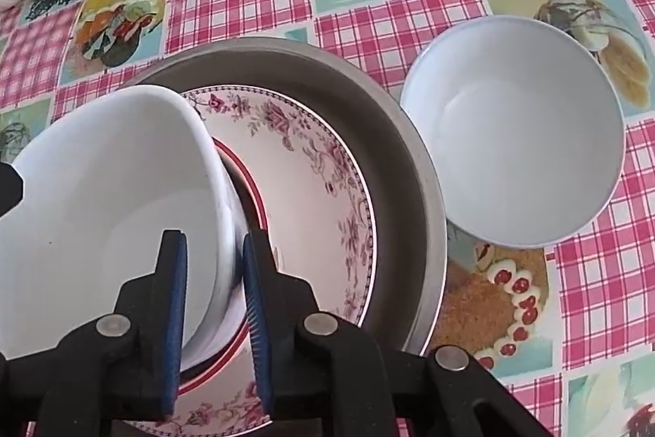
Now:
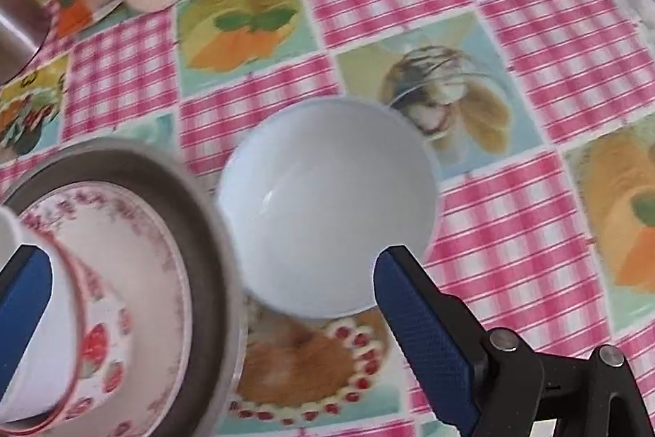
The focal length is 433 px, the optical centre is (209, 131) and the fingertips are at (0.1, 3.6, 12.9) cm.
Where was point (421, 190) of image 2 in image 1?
[608, 124]
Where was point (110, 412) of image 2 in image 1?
[241, 366]
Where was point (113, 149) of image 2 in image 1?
[259, 49]
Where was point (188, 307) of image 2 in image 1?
[370, 230]
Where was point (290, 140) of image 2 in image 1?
[468, 57]
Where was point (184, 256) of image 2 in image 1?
[363, 171]
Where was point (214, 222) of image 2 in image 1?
[406, 130]
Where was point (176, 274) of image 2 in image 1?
[350, 194]
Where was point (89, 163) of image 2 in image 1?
[231, 63]
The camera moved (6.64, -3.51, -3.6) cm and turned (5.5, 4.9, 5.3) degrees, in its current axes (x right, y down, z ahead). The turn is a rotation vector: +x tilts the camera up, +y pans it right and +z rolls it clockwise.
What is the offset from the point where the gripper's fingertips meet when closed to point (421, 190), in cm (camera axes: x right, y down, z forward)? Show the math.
Match in image 1: (608, 124)
Lens distortion: too large to triangulate
Depth by eye ≈ 18.9 cm
Right of the camera ≈ 10.2 cm
Down from the camera ≈ 2.8 cm
From the fingertips = (right, down, depth) − fingertips = (10.2, 2.8, 18.9) − (0.1, 3.6, 12.9) = (10.1, -0.8, 6.0) cm
Would the fingertips close on that exact spot? no
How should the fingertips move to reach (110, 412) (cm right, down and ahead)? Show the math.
Match in image 1: (241, 366)
Lens distortion: too large to triangulate
Depth by eye ≈ 21.0 cm
Right of the camera ≈ -5.8 cm
Down from the camera ≈ 16.4 cm
From the fingertips = (right, down, depth) − fingertips = (-5.8, 16.4, 21.0) − (0.1, 3.6, 12.9) = (-5.9, 12.8, 8.1) cm
Would the fingertips close on that exact spot? no
